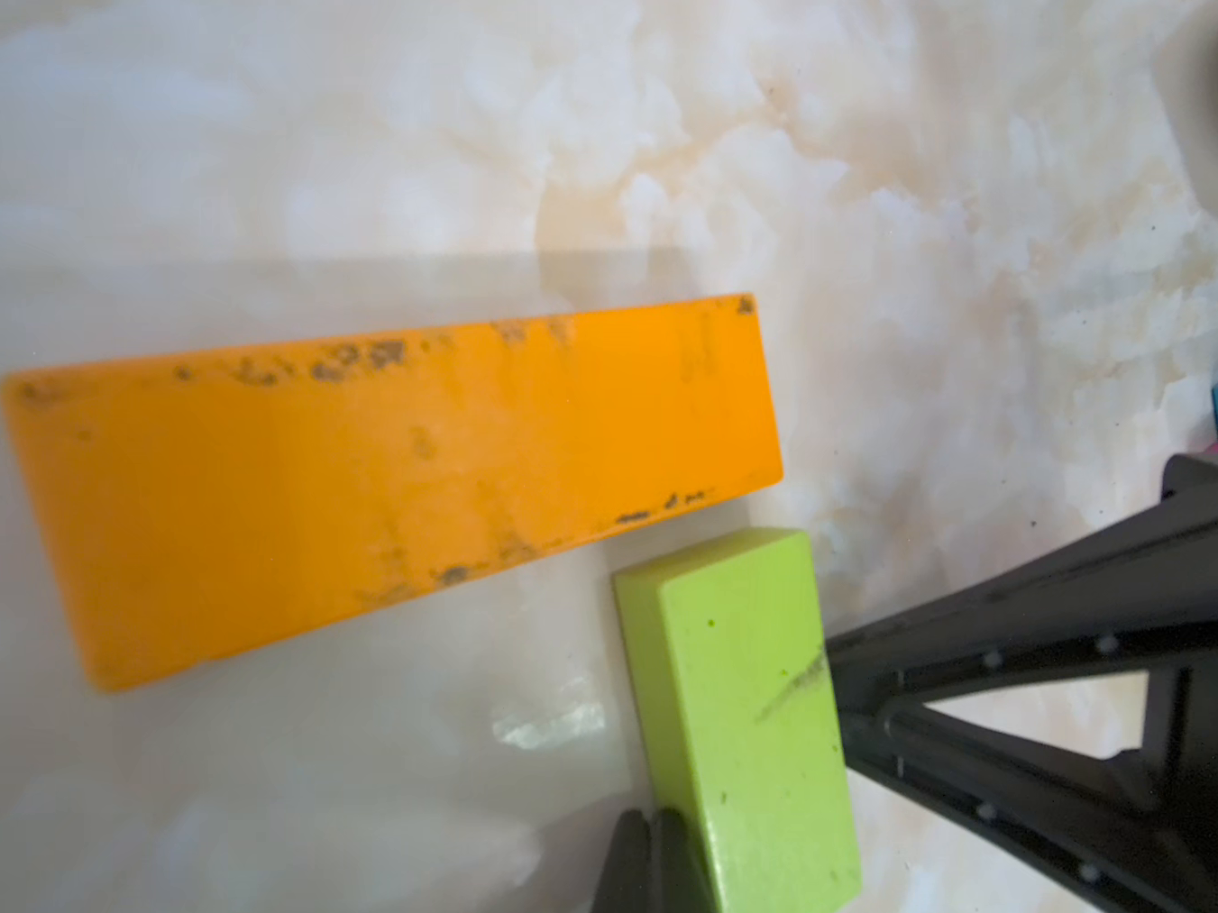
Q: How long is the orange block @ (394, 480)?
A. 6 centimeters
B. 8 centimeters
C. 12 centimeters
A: B
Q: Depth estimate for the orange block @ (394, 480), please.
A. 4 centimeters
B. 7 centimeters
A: B
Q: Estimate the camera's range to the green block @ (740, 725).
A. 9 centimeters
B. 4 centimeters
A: A
